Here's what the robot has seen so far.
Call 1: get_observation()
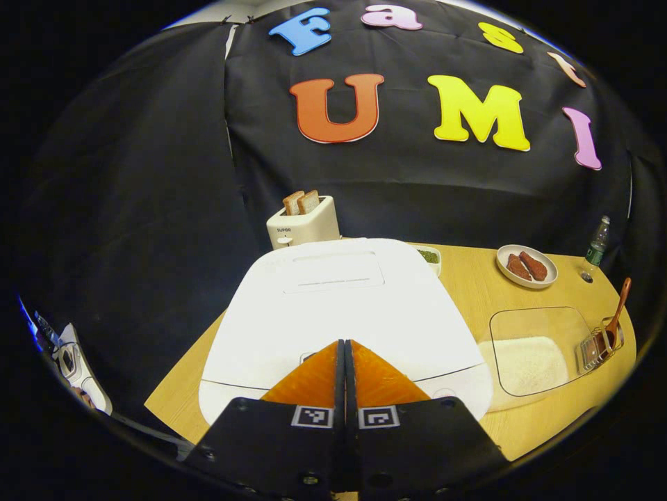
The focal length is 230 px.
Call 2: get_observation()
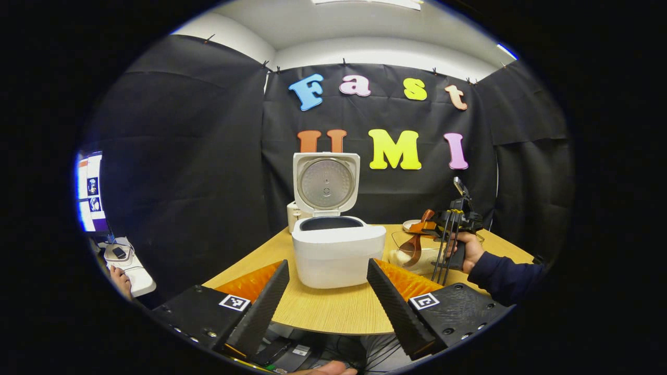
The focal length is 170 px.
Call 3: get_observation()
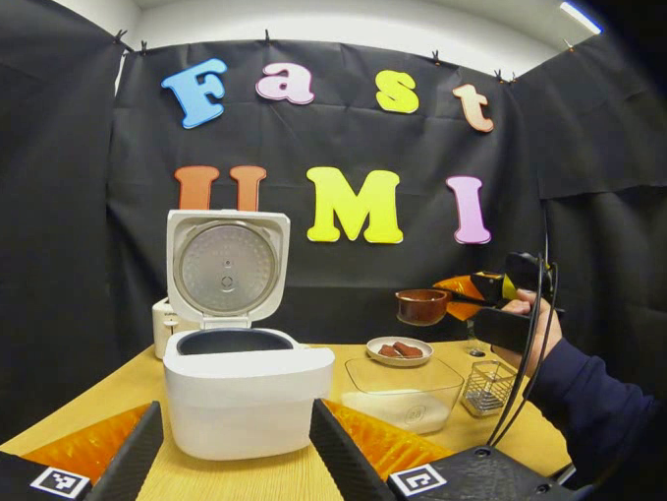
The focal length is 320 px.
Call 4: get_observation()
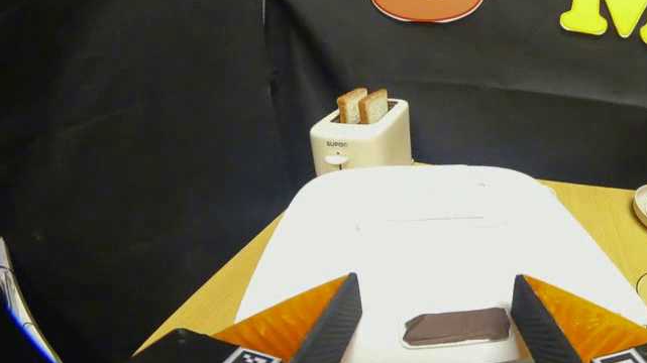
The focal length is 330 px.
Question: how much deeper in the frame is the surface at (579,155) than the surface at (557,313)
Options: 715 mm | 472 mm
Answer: 472 mm

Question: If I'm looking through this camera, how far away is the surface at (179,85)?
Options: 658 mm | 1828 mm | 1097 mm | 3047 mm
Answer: 658 mm

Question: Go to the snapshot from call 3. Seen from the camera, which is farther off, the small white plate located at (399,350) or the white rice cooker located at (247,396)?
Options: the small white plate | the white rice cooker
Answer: the small white plate

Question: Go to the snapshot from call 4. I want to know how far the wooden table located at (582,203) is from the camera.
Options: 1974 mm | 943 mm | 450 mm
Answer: 450 mm

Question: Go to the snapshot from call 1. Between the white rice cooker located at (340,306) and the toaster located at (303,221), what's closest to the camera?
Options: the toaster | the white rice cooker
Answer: the white rice cooker

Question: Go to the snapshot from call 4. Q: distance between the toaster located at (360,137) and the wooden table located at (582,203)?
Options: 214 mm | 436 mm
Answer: 436 mm

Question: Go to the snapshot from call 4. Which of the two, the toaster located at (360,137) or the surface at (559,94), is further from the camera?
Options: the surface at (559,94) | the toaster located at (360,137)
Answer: the surface at (559,94)

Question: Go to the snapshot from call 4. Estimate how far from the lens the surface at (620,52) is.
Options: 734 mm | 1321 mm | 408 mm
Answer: 408 mm

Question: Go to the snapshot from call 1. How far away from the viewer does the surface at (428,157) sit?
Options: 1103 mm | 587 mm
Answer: 587 mm

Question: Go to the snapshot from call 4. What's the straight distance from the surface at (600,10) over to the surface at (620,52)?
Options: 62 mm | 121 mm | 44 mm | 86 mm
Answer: 121 mm

